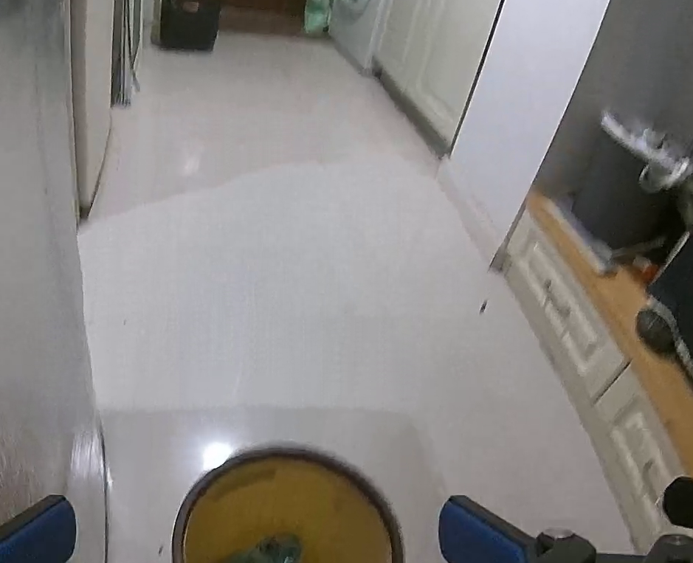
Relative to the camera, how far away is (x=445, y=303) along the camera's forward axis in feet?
4.286

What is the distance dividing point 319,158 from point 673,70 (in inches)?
42.35

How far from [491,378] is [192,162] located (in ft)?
3.267

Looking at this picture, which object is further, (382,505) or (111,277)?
(111,277)

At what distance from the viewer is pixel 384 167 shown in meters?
1.759

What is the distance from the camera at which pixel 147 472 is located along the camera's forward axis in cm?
79.6

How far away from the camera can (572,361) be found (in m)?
1.172

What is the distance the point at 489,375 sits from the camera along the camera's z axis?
3.820 ft

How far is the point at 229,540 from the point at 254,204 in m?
0.938

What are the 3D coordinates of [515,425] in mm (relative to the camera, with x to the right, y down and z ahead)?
(357, 284, 1078)

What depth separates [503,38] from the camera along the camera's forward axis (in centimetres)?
140.1

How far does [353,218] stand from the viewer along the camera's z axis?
1.478m

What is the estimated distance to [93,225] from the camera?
47.93 inches

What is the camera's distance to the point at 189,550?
21.50 inches

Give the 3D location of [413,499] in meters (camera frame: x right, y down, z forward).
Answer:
(0.124, 0.367, 0.890)

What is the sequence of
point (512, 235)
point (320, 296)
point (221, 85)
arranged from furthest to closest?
point (221, 85)
point (512, 235)
point (320, 296)

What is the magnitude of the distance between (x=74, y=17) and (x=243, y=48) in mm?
1633

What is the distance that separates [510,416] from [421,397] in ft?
0.672

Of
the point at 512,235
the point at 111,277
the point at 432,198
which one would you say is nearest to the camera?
the point at 111,277

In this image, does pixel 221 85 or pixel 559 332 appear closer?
pixel 559 332

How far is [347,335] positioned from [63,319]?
754mm

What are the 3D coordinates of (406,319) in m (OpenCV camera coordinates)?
(0.134, 0.083, 1.224)

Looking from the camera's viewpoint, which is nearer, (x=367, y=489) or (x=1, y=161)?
(x=1, y=161)
